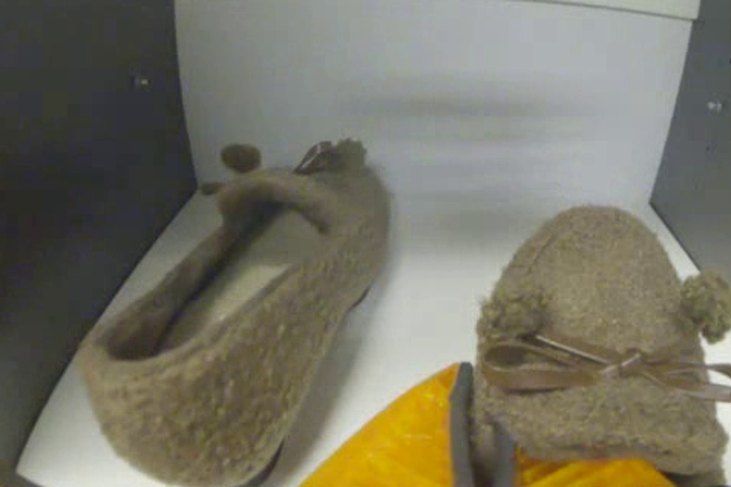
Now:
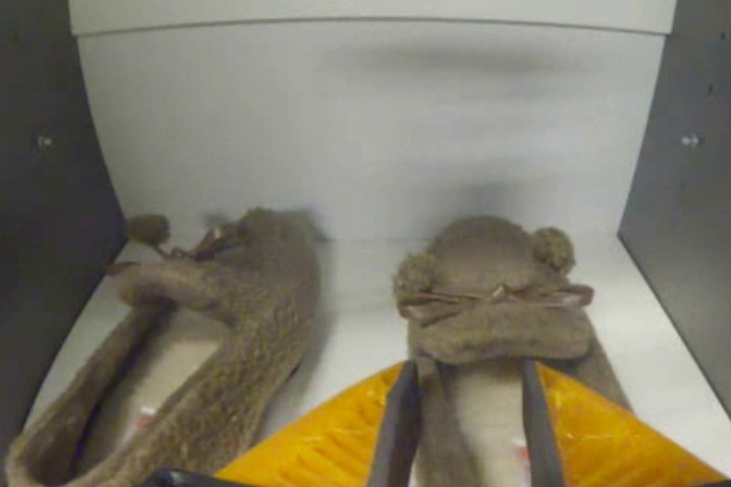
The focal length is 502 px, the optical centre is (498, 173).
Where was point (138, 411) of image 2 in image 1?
[207, 321]
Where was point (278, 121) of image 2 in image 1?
[357, 80]
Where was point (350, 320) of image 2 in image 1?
[415, 250]
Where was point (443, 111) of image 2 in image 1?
[504, 77]
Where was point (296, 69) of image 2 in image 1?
[379, 34]
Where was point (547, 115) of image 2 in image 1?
[593, 85]
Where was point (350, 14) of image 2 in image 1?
out of view
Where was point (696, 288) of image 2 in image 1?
[721, 231]
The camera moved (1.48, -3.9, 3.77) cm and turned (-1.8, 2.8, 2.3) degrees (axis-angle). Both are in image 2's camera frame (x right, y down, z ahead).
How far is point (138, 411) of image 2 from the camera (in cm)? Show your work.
In image 1: (207, 321)
Lens distortion: too large to triangulate
Depth ≈ 14.6 cm
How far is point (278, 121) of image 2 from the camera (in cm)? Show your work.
In image 1: (357, 80)
Lens distortion: too large to triangulate
Depth ≈ 25.4 cm
